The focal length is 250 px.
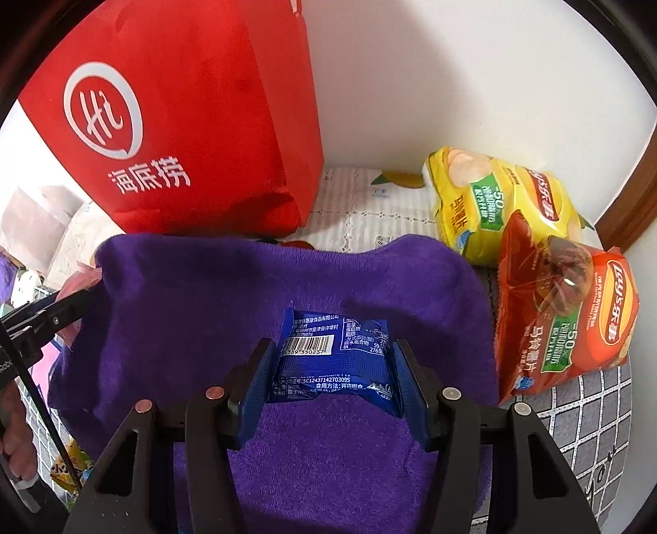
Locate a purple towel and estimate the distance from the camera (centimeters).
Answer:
(328, 288), 16.2 centimeters

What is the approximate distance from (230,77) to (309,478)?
22.0cm

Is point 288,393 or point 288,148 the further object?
point 288,148

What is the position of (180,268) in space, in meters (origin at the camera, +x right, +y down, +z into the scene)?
(-0.125, -0.009, 0.179)

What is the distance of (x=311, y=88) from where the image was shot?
16.5cm

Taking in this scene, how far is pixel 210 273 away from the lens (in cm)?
17.6

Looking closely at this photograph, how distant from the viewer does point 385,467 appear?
12.1 cm

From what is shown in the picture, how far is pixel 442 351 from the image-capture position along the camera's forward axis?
0.431 ft

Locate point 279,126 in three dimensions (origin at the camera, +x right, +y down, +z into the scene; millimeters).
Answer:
(-29, -82, 115)

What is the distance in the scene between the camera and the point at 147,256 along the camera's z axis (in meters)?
0.180

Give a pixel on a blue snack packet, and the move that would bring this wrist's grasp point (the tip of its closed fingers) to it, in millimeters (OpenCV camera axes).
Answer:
(334, 361), offset (-1, -3, -30)

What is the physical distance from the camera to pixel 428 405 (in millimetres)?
66

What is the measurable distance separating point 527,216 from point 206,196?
0.769ft

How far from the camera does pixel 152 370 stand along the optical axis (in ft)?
0.510

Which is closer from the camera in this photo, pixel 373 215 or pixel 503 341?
pixel 503 341

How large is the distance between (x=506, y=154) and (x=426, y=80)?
12.5 centimetres

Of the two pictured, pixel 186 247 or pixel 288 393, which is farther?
pixel 186 247

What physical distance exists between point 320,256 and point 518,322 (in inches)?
5.14

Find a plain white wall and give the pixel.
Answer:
(472,82)

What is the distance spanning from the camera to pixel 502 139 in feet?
0.627

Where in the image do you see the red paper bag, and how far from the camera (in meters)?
[197,115], 0.095 meters
